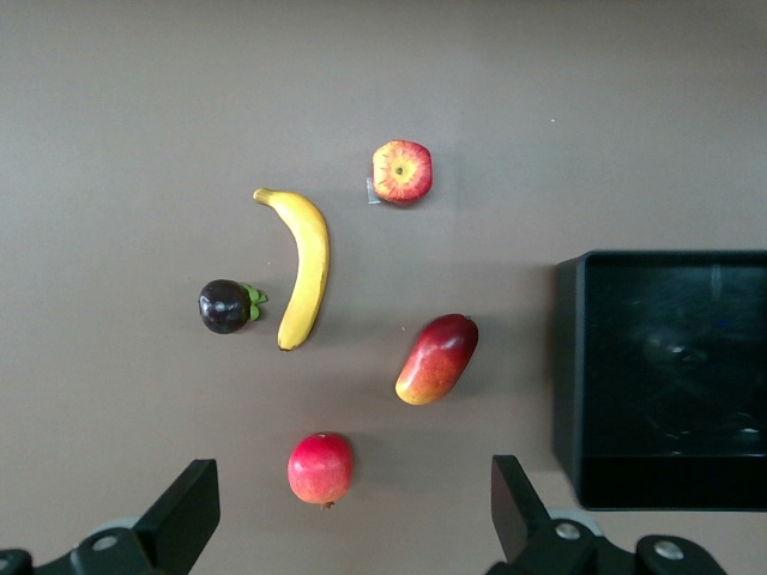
Which side should the gripper move toward to increase its distance from the long yellow banana? Answer: Right
Which direction should the gripper move sideways to give the apple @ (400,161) a wide berth? Answer: Left
